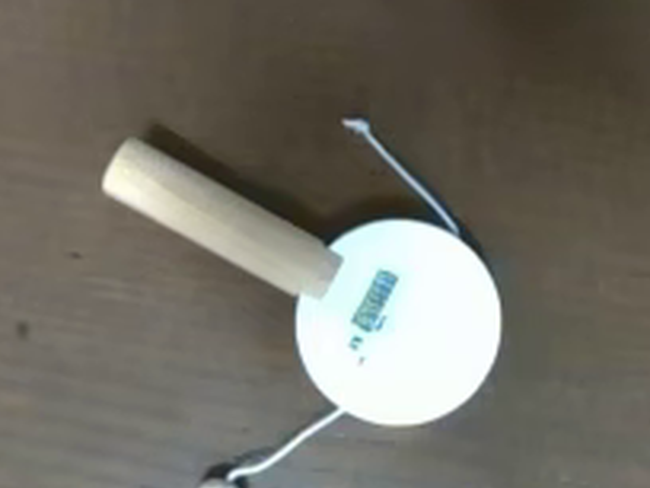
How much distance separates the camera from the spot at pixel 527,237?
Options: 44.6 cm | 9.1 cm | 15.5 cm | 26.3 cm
26.3 cm
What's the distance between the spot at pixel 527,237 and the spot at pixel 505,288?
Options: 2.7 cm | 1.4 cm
1.4 cm
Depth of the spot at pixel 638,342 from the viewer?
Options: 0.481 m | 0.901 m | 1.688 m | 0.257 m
0.257 m
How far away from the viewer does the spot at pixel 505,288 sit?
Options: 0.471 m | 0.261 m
0.261 m
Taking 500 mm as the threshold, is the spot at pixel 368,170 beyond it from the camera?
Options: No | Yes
No
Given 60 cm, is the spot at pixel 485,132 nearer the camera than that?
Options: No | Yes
Yes
